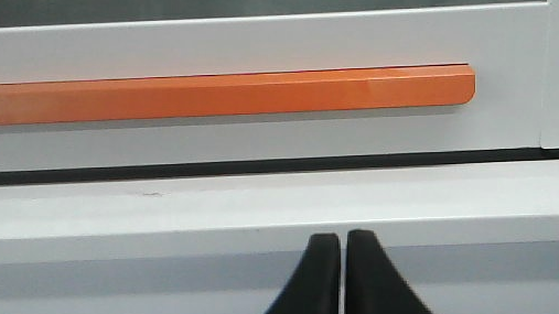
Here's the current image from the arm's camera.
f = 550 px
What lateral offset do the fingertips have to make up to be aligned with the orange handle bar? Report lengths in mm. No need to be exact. left by 75
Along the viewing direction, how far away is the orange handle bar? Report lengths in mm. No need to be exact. 381
